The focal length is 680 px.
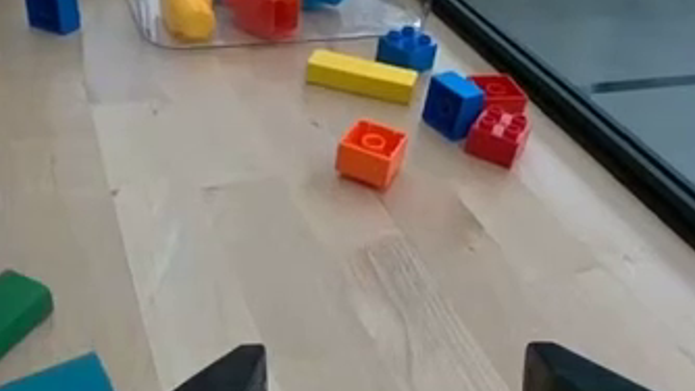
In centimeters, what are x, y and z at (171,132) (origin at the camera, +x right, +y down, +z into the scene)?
(-10.7, -3.8, 40.9)

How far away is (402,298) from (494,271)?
0.182ft

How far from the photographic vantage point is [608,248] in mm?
375

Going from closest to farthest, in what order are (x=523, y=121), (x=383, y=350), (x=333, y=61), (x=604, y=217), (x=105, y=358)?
(x=105, y=358)
(x=383, y=350)
(x=604, y=217)
(x=523, y=121)
(x=333, y=61)

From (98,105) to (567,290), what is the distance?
298 mm

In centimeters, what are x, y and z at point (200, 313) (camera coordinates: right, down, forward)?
(-6.6, 5.3, 29.8)

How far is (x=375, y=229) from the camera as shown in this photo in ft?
1.19

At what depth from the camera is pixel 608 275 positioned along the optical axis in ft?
1.17

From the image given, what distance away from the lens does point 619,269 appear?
14.21 inches

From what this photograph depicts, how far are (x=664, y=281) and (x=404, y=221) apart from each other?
14.1 centimetres

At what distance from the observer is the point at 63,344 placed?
274 millimetres

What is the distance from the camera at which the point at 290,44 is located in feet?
1.73

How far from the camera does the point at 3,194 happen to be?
343 millimetres

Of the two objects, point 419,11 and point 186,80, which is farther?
point 419,11

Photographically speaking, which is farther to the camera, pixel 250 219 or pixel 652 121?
pixel 652 121

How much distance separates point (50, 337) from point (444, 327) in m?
0.17

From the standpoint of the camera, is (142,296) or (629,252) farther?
(629,252)

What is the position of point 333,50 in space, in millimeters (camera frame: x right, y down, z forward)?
(-11, -110, 528)

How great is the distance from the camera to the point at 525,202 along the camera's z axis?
399 mm

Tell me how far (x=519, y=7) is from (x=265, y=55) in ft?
9.19

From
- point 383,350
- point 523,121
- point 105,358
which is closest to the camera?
point 105,358

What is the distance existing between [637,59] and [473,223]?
106.62 inches

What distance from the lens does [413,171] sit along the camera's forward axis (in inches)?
16.15
